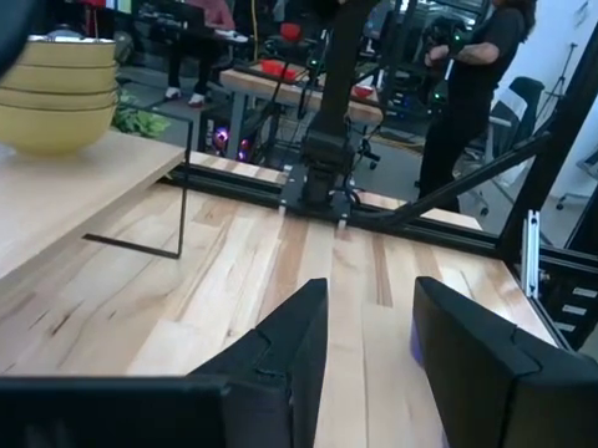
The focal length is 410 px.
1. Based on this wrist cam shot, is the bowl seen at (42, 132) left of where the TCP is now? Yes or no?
Yes.
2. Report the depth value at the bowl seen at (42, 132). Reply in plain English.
I'd say 31.5cm.
